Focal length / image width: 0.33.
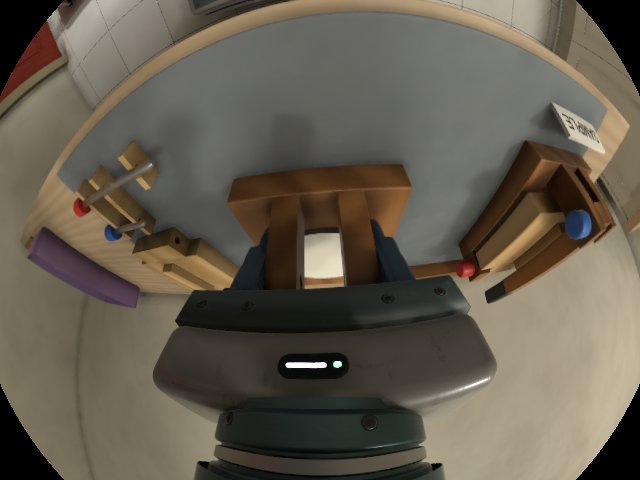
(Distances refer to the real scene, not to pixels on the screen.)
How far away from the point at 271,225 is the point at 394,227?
11.2cm

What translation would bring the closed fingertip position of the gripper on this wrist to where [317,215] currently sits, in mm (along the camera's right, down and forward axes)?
(-3, -15, 3)

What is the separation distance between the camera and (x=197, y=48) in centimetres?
7.3

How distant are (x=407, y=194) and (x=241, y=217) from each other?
13.2 cm

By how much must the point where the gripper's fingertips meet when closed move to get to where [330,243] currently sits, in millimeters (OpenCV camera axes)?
(8, 8, 30)

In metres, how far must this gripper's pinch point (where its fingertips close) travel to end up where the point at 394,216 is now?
0.064

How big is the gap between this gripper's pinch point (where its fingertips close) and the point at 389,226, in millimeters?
65

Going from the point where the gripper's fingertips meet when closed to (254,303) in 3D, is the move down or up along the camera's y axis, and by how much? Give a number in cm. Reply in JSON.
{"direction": "down", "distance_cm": 2.8}

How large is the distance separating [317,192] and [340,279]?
18.2cm

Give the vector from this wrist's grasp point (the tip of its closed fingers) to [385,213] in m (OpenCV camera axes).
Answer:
(0.052, -0.017, 0.003)

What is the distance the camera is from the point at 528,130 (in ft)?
0.338

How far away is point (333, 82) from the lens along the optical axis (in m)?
0.099

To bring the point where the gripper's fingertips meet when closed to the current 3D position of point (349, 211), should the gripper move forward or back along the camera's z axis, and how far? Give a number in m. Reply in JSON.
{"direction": "back", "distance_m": 0.031}

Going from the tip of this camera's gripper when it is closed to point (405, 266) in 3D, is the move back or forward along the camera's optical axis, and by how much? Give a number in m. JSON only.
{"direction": "back", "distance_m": 0.061}

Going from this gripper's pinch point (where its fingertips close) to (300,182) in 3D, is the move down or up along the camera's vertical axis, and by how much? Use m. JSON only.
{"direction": "up", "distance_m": 0.037}

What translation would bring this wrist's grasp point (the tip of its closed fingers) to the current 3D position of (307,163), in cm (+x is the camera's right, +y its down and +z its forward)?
(-1.1, -5.4, -0.9)

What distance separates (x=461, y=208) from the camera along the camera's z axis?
0.673ft

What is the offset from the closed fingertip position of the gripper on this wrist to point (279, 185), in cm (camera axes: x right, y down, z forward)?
(-3.1, -3.6, -1.3)

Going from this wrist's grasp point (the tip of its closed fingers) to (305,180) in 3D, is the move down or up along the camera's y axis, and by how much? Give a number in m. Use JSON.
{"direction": "up", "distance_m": 0.039}

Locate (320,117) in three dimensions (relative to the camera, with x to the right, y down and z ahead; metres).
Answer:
(0.000, -0.079, 0.121)
